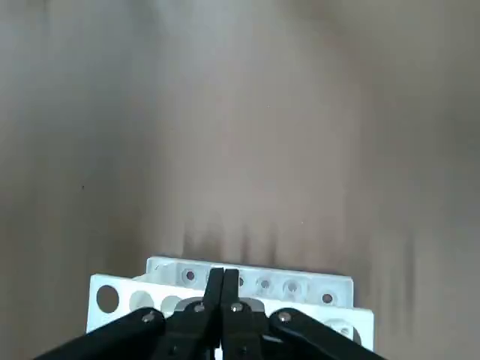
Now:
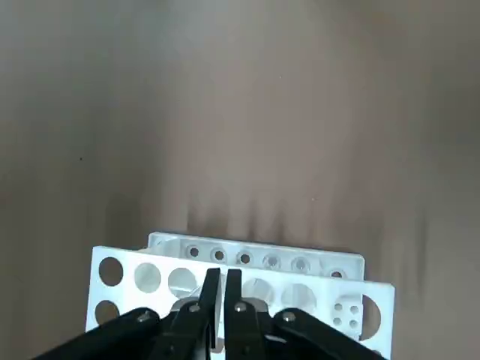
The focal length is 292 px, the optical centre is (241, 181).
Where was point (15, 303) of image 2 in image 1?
[19, 326]
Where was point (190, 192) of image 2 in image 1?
[186, 217]
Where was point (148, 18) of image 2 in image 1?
[145, 52]
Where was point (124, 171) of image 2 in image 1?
[123, 197]
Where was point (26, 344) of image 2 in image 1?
out of view
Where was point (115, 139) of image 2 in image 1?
[115, 166]
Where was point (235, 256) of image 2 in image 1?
hidden
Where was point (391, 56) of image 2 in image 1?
[373, 85]
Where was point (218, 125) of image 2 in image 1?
[211, 153]
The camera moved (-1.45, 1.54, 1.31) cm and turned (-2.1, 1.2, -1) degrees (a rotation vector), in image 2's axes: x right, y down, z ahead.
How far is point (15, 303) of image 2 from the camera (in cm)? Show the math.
In image 1: (19, 326)
Lens distortion: small
Corrected for the turn = (19, 326) rotated by (2.1, -1.2, 1) degrees = (11, 311)
Disparity in y = 311 - 303 = 8 px, too small to triangulate
Depth by eye: about 35.6 cm
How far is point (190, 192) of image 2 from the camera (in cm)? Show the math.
In image 1: (186, 217)
Lens distortion: small
Corrected for the turn = (186, 217) rotated by (2.1, -1.2, 1) degrees = (179, 205)
Disparity in y = 205 - 192 = 13 px
Pixels from centre = 205 - 181 = 24 px
Depth = (focal length * move down - pixels from centre * move ahead) / disparity = (292 * 1.54 - 24 * 1.31) / 13 = (449.68 - 31.44) / 13 = 418.24 / 13 = 32.2 cm
